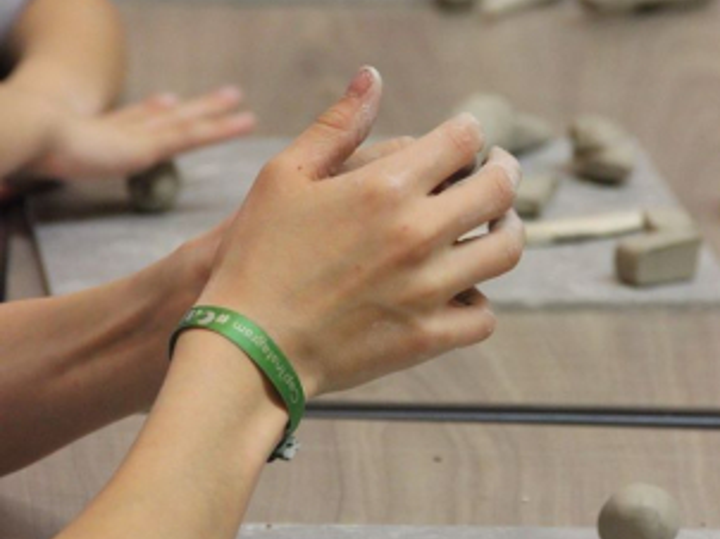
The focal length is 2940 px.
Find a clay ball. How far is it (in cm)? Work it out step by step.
Pixel: (640, 523)
Endpoints: (601, 537), (678, 506)
Size in the image = sqrt((678 - 601)^2 + (537 - 506)^2) = 83 px
Actual size: about 3.9 cm
Depth = focal length * actual size / size in the image = 2940 * 3.9 / 83 = 138.1 cm
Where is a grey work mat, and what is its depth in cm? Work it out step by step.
Pixel: (230, 172)
Endpoints: (34, 215), (716, 258)
Size in the image = sqrt((716 - 34)^2 + (258 - 215)^2) = 683 px
Actual size: about 40.7 cm
Depth = focal length * actual size / size in the image = 2940 * 40.7 / 683 = 175.2 cm
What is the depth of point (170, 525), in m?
1.239
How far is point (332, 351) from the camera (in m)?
1.306
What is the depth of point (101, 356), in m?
1.415
